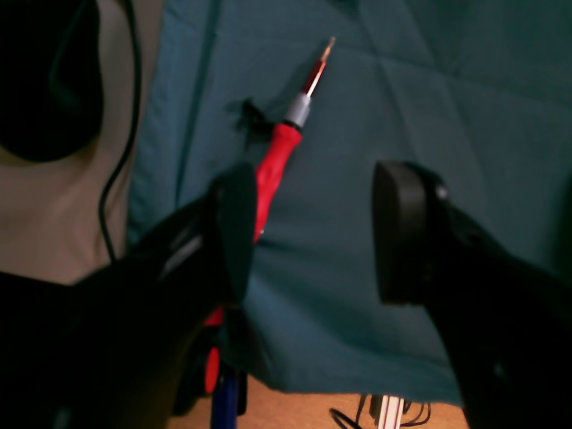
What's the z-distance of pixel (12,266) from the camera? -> It's roughly 0.231 m from the lens.
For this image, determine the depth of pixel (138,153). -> It's about 0.189 m away.
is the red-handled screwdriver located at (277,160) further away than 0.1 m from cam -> yep
